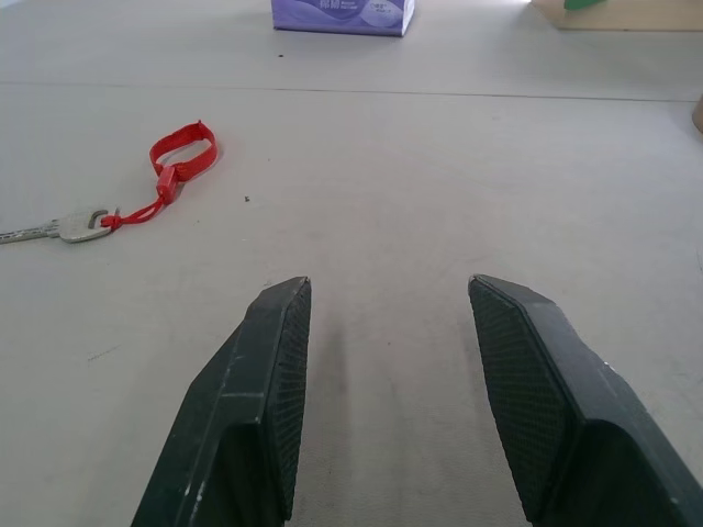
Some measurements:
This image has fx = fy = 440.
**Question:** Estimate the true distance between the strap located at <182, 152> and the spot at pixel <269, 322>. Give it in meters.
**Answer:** Just about 0.160 meters.

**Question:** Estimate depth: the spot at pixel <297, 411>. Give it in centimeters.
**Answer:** Looks like 9.4 centimeters.

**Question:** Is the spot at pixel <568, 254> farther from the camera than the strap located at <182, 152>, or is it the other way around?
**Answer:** It's the strap located at <182, 152>.

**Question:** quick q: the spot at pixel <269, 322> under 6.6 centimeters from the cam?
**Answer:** no

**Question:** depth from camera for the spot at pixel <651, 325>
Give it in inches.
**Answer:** Approximately 5.0 inches.

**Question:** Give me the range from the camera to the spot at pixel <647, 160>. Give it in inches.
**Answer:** Approximately 8.0 inches.

